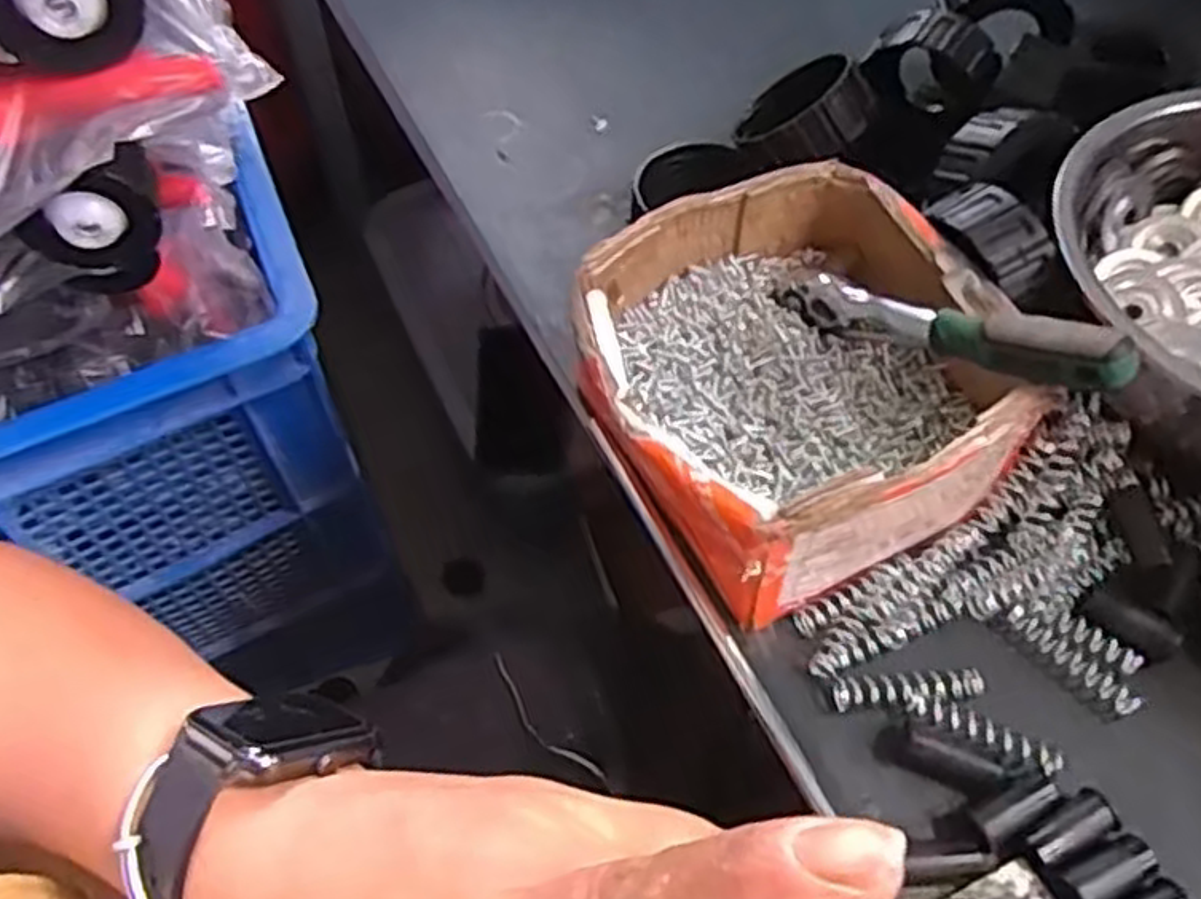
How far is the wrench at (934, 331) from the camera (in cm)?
38.2
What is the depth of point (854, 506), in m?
0.366
